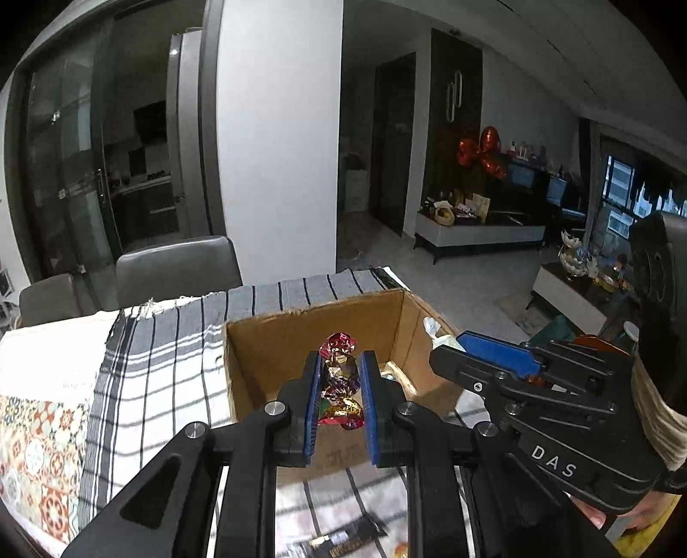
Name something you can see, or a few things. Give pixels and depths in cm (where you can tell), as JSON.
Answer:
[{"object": "dark snack packet", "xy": [343, 538]}, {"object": "cloth", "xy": [142, 386], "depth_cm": 34.1}, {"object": "open cardboard box", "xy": [275, 343], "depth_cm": 30.4}]

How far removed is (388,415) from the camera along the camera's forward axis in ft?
0.254

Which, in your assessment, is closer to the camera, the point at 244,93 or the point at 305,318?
the point at 305,318

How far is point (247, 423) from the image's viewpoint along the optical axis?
2.81 inches

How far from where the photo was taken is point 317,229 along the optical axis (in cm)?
141.1

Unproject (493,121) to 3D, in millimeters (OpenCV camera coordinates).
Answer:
(1638, -1825, 2037)

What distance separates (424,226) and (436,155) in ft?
2.334

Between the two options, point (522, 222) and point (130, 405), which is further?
point (522, 222)

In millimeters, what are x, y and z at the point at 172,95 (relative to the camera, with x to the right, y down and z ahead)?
(-919, -1072, 915)

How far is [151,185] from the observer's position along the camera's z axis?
2320 millimetres

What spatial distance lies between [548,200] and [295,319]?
3865 mm

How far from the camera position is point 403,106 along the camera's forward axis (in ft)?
7.312

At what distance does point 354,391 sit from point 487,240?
108.77 inches

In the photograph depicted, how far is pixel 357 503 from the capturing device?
0.770 feet

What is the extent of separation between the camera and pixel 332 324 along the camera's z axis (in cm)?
32.4

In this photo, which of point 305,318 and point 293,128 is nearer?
point 305,318

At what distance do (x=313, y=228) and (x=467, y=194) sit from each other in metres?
1.879

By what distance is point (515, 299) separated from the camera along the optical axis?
1.902m
